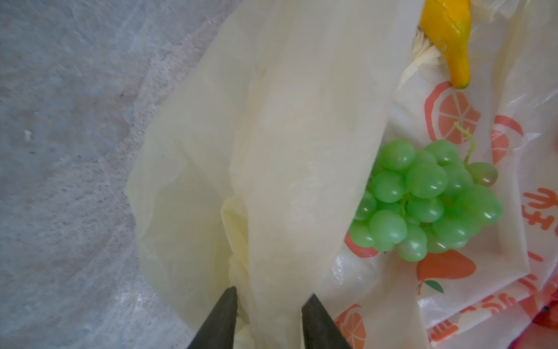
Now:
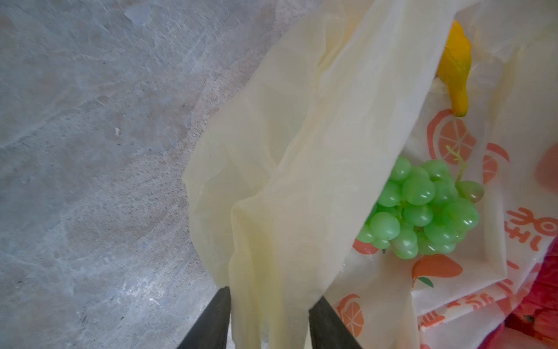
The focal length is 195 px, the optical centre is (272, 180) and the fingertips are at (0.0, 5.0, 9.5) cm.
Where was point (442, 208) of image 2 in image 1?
[454, 199]
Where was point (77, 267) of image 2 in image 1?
out of view
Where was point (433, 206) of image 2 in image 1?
[443, 197]
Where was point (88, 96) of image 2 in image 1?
out of view
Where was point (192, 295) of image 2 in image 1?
[155, 336]
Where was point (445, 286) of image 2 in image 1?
[457, 290]
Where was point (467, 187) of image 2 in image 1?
[478, 170]
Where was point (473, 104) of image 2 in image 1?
[475, 73]
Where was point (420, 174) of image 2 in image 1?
[426, 159]
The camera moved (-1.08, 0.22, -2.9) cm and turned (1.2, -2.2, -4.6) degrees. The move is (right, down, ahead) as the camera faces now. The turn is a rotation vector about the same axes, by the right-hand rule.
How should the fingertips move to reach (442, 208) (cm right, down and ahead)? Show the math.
Same point in image 1: (454, 199)
Lens distortion: small
Corrected for the turn = (454, 199) rotated by (-1.2, 2.2, 4.6) degrees = (467, 219)
Parallax in x = 467 - 442 = 25 px
Pixels from centre = 467 - 272 = 195 px
Depth = (focal length * move right - pixels from centre * move ahead) / parallax = (195 * (-1.08) - 195 * (-2.9)) / 25 = (-210.6 - (-565.5)) / 25 = 354.9 / 25 = 14.2 cm
Right of the camera = (x - centre x) * depth / focal length = (442 - 272) * 14.2 / 195 = 12.4 cm
Down from the camera = (y - centre y) * depth / focal length = (208 - 180) * 14.2 / 195 = 2.0 cm
Offset = (right, down, depth) - fingertips = (12.4, 2.0, 14.2) - (0.0, 5.0, 9.5) = (12.4, -3.0, 4.7) cm
Between the fingers? no
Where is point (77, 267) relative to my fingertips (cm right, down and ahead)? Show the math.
Same point in image 1: out of view, so can't triangulate
Depth by eye ≈ 12.1 cm
Right of the camera ≈ -12.1 cm
Down from the camera ≈ 5.0 cm
Offset = (right, down, depth) - fingertips = (-12.1, 5.0, 12.1) - (0.0, 5.0, 9.5) = (-12.1, 0.0, 2.6) cm
Between the fingers? no
